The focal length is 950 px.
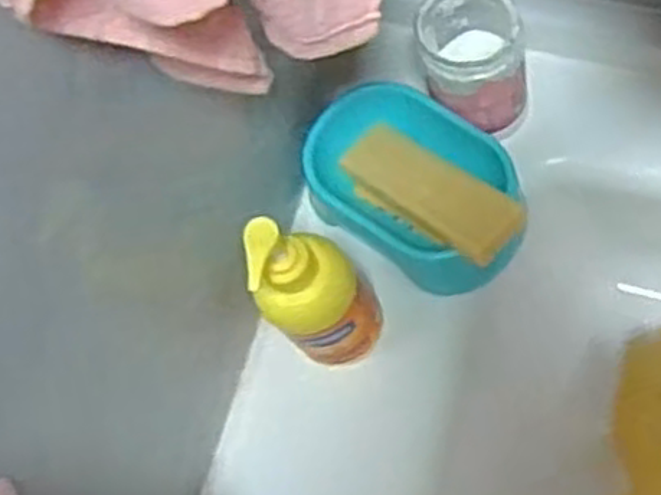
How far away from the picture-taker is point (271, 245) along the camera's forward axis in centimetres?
54.8

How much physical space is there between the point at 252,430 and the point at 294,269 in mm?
172

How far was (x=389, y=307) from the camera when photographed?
71.9 centimetres

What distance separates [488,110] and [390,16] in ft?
0.328

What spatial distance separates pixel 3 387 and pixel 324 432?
11.16 inches

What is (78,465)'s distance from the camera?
52.3 cm

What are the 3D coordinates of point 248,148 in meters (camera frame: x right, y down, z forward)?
(-0.047, -0.063, 0.652)

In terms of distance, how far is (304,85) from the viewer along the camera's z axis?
67.8 centimetres

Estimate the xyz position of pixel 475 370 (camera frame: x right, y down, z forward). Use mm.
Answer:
(113, 94, 719)

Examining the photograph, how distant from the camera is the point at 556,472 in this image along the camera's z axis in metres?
0.722

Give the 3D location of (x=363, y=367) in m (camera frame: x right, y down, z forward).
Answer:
(0.028, 0.089, 0.712)

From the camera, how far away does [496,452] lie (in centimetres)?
70.6

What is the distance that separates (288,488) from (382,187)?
0.725 ft

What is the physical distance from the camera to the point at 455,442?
0.702 meters

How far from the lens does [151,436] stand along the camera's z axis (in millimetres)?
597

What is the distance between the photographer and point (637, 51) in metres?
0.718
